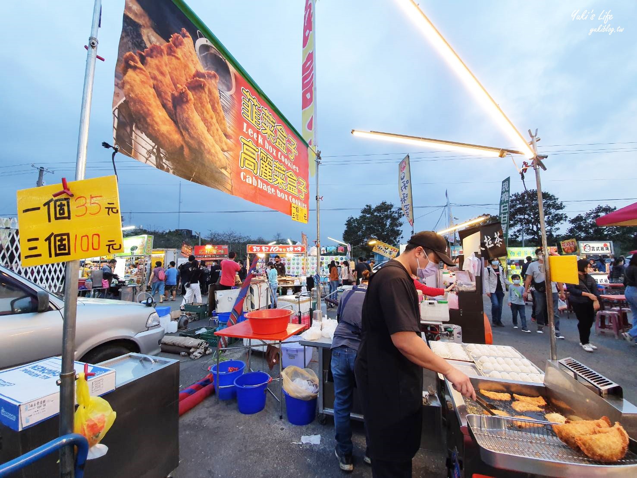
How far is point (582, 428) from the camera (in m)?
1.348
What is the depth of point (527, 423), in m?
1.526
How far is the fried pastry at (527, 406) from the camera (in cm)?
186.2
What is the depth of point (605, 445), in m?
1.211
